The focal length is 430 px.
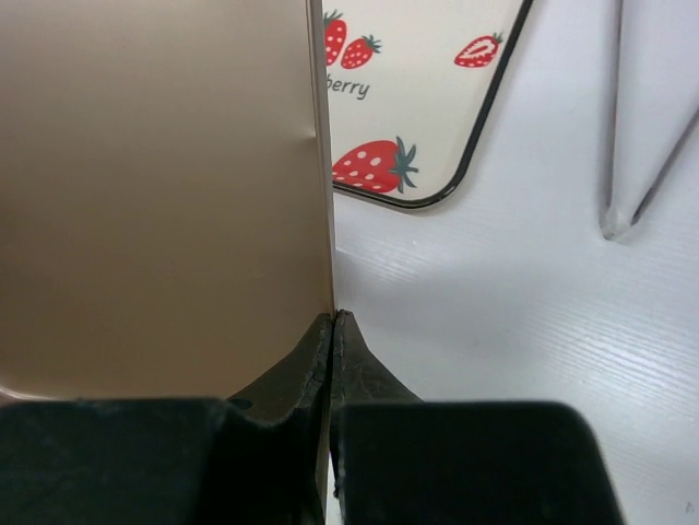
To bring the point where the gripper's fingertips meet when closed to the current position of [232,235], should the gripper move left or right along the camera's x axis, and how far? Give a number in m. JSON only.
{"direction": "left", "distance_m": 0.036}

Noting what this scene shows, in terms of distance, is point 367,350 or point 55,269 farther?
point 55,269

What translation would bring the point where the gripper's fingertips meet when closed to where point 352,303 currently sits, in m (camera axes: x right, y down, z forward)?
(0.006, 0.015, 0.236)

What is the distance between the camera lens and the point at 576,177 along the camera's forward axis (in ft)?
1.088

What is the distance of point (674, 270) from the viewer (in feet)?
0.969

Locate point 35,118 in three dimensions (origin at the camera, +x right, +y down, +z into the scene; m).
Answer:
(-0.109, -0.051, 0.148)

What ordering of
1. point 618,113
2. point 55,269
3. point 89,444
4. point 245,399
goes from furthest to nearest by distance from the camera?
1. point 618,113
2. point 55,269
3. point 245,399
4. point 89,444

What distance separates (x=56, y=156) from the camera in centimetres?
15.2

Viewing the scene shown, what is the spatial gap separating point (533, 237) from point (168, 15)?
0.292 m

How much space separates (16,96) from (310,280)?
118 millimetres

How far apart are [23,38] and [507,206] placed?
31.4 centimetres

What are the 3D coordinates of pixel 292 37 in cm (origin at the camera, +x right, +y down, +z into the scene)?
(-1.7, -6.3, 11.9)

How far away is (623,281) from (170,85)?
31.2 cm

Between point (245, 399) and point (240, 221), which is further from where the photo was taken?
point (240, 221)

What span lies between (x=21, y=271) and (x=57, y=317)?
2.3 centimetres

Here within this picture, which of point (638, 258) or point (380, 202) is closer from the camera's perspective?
point (638, 258)

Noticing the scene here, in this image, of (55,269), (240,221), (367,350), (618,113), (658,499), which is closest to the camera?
(367,350)

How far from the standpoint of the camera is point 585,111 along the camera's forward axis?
13.30 inches

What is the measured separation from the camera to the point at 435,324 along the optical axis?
353 mm

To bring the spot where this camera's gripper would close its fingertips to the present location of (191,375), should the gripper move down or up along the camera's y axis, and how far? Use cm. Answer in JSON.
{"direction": "down", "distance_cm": 2.7}

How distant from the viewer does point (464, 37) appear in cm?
38.9

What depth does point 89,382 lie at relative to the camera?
194 mm

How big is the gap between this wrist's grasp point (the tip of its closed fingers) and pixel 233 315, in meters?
0.042

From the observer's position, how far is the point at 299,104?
0.408 ft

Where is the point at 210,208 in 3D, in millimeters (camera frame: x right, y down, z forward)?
(-48, -19, 146)

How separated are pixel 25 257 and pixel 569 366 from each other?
0.329 m

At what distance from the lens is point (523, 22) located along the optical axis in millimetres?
365
